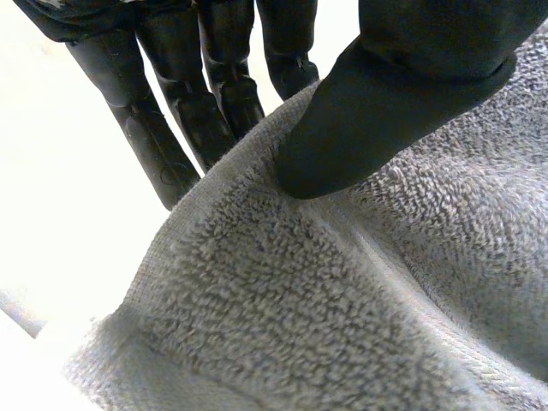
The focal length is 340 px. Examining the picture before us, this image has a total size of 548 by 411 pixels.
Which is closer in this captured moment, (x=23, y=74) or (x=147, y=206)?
(x=23, y=74)

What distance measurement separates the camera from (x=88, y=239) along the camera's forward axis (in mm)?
623

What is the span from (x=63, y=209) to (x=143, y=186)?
14.0 centimetres

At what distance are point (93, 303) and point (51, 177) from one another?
25.6 cm

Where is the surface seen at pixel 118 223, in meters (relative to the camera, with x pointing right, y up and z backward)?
(-0.298, -0.028, -0.639)

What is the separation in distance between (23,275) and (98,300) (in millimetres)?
135

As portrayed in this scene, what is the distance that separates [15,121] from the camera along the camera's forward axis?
1.742 feet

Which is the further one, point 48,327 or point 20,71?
point 48,327

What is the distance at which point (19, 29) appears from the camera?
19.84 inches

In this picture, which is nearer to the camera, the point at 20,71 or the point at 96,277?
the point at 20,71

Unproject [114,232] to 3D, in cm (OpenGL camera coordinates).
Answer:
(-30.7, -4.6, -64.0)

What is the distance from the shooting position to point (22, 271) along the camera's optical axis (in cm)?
59.0

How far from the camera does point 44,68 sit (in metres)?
0.529

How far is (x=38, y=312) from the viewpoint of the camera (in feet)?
2.031

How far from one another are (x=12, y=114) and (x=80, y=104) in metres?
0.097

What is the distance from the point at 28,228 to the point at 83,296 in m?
0.164

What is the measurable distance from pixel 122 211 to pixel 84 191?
7.4 centimetres

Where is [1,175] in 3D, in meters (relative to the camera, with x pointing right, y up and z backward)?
(-0.444, 0.054, -0.541)

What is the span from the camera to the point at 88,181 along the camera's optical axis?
59.9 centimetres

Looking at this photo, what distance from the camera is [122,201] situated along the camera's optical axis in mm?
632

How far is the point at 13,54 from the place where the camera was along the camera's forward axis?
50.9 centimetres
